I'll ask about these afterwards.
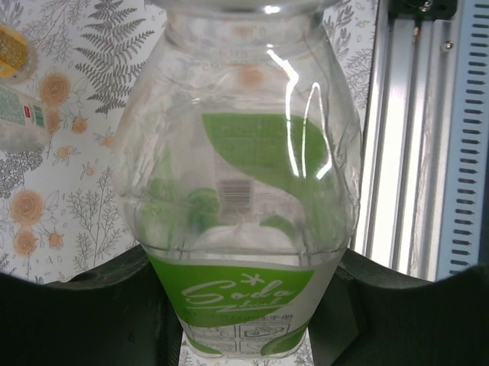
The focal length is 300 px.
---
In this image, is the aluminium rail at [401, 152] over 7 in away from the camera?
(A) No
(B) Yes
(B) Yes
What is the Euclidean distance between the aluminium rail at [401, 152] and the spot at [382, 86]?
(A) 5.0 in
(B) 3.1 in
(B) 3.1 in
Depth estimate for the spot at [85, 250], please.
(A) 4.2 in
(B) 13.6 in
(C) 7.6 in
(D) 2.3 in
(B) 13.6 in
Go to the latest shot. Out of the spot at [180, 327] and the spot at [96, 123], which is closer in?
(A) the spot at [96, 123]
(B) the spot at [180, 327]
(B) the spot at [180, 327]
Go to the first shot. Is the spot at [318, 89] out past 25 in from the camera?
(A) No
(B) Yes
(A) No
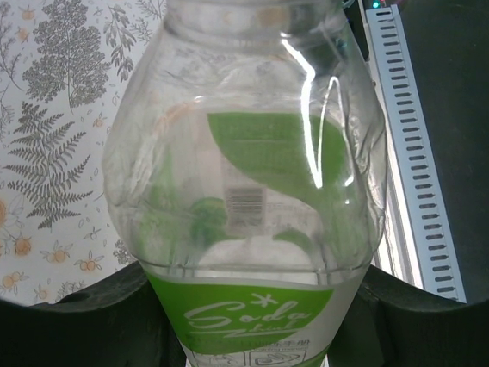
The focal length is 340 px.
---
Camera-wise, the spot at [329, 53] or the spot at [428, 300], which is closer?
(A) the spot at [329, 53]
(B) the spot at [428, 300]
(B) the spot at [428, 300]
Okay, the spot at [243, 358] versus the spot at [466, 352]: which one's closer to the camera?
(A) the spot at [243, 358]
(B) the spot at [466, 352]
(B) the spot at [466, 352]
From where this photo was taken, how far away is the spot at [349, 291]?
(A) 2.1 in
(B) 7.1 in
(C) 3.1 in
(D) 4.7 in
(C) 3.1 in
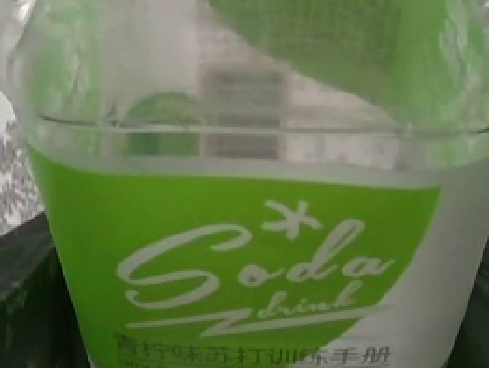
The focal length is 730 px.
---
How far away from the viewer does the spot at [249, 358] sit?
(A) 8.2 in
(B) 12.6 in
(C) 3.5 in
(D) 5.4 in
(C) 3.5 in
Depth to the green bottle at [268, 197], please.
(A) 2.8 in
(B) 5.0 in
(A) 2.8 in
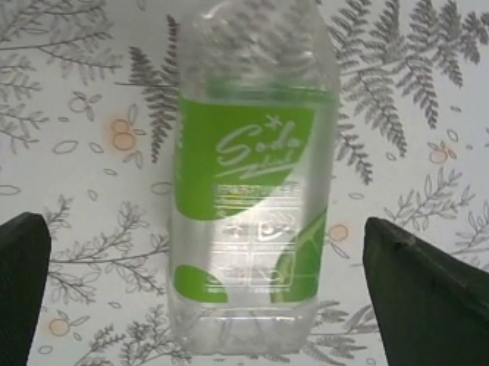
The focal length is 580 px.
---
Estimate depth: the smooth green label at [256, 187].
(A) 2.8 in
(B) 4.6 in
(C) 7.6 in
(C) 7.6 in
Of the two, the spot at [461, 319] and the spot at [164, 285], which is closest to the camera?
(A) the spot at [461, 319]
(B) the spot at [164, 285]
(A) the spot at [461, 319]
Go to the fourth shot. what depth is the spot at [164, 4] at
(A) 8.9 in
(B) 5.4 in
(A) 8.9 in
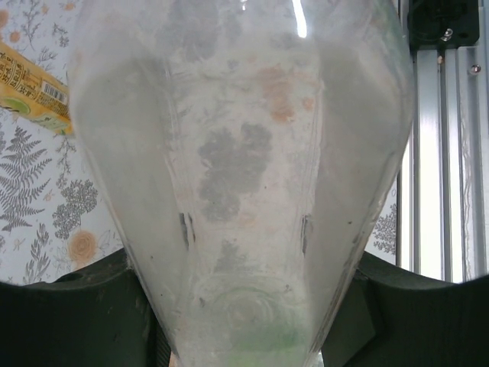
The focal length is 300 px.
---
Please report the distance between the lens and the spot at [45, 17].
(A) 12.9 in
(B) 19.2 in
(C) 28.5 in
(B) 19.2 in
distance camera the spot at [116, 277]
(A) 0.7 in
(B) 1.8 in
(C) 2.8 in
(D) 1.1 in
(C) 2.8 in
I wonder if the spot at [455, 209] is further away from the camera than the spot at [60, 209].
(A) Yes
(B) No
(B) No
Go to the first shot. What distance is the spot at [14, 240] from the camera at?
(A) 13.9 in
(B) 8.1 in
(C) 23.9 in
(A) 13.9 in
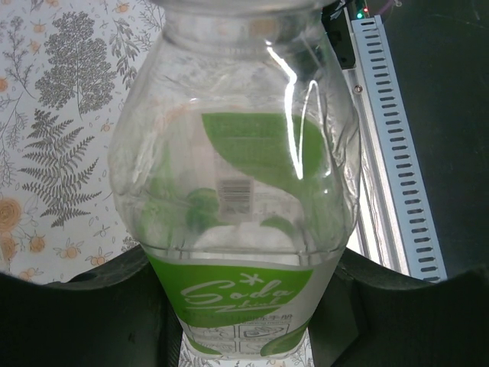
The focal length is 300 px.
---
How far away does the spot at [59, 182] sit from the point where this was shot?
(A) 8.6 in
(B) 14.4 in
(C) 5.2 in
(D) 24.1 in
(B) 14.4 in
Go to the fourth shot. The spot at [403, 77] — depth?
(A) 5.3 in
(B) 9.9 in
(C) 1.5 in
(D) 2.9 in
(B) 9.9 in
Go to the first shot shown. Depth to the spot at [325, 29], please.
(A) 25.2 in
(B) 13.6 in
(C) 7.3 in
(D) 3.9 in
(B) 13.6 in
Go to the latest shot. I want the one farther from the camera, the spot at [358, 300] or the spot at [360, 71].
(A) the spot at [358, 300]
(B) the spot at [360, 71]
(B) the spot at [360, 71]
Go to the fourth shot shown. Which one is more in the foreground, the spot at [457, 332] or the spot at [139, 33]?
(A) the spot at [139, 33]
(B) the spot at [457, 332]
(B) the spot at [457, 332]
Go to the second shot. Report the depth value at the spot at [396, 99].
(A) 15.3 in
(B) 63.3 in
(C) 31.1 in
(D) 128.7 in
(A) 15.3 in
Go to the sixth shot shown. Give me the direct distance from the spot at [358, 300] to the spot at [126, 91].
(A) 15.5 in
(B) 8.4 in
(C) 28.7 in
(A) 15.5 in
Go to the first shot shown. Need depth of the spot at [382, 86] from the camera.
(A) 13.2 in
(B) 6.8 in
(A) 13.2 in
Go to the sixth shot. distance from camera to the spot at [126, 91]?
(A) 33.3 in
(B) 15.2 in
(B) 15.2 in
